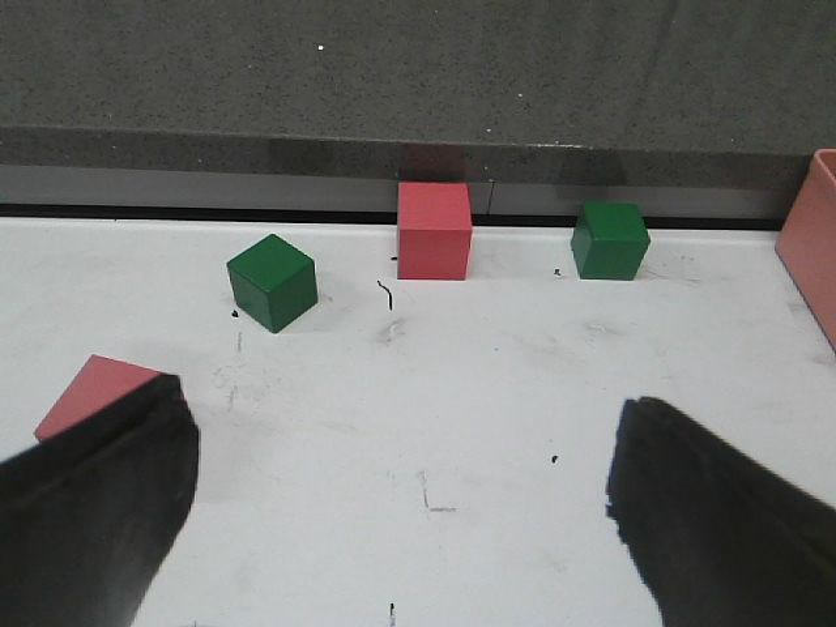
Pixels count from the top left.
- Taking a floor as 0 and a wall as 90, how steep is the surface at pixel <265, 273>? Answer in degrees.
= 1
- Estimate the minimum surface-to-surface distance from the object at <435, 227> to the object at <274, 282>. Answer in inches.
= 3
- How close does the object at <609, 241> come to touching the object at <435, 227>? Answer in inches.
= 4
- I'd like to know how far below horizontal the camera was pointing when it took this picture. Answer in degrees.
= 50
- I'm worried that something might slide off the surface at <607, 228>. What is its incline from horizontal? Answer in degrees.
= 3
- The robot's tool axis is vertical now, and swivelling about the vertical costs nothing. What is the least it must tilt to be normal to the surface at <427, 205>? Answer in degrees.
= 1
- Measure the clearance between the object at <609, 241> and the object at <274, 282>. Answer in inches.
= 9
